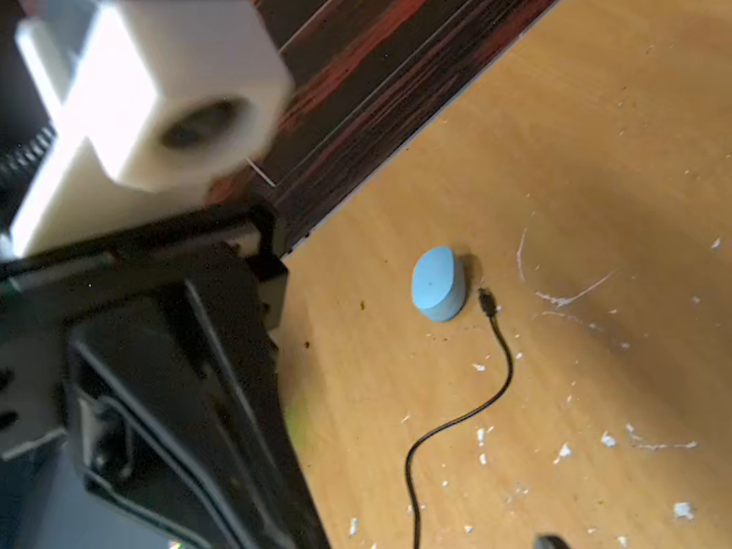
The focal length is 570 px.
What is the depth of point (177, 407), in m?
0.133
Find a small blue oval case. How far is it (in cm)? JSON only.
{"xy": [440, 274], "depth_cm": 45.0}
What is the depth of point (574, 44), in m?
0.564
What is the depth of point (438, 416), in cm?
40.1
